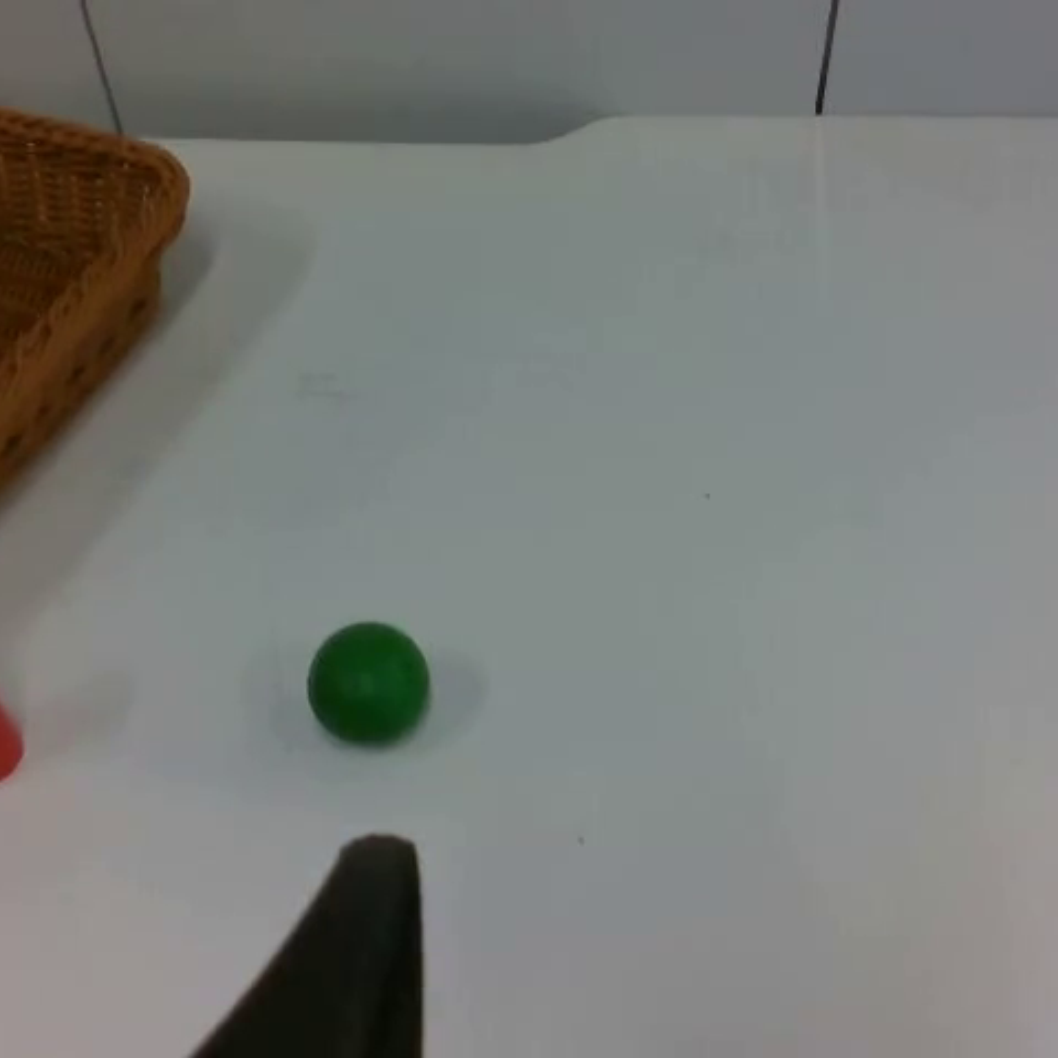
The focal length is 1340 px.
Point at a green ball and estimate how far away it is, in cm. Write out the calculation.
Pixel: (371, 682)
Opposite edges: (309, 683), (428, 683)
Span in the image = 428 - 309 = 119 px
Actual span ≈ 4.3 cm
Depth = focal length · actual span / span in the image = 1340 · 4.3 / 119 = 48.4 cm
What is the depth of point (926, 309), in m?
0.642
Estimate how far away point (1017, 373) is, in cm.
61.0
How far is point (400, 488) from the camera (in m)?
0.584
